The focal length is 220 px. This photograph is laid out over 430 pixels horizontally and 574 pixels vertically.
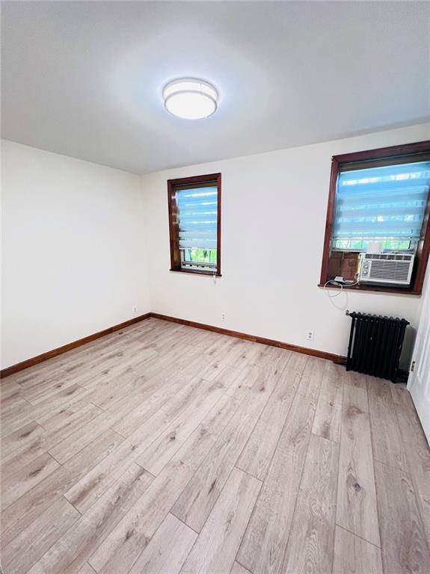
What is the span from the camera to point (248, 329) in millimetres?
3150

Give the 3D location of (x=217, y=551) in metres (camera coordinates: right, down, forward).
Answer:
(0.01, 1.27, 1.05)

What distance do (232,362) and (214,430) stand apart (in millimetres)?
957

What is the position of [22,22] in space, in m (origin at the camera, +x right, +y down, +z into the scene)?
(-0.87, -1.20, 1.00)

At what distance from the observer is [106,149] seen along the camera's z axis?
2477 millimetres

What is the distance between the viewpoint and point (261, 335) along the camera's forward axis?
3.07 metres

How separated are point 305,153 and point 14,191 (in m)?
3.09

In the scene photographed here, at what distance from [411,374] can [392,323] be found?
0.49 meters

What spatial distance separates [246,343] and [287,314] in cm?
72

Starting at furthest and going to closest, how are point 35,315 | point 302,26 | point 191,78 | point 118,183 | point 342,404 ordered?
point 118,183 > point 35,315 > point 342,404 > point 191,78 > point 302,26

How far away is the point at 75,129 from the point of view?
2008 mm

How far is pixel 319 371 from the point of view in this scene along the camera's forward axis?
2445mm

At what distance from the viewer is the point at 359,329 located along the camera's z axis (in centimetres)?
232

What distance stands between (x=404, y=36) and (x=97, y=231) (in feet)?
10.8

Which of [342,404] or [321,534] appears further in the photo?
[342,404]

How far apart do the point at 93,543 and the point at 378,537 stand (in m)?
1.41

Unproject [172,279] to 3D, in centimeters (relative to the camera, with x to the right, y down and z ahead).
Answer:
(-72, -13, 370)

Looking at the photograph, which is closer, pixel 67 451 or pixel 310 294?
pixel 67 451

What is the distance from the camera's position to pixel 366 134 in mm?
2109

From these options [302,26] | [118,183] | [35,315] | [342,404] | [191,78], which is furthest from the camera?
[118,183]

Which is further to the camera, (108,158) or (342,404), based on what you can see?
(108,158)

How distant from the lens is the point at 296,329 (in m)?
2.80

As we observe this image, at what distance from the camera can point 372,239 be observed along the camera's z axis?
7.53 ft
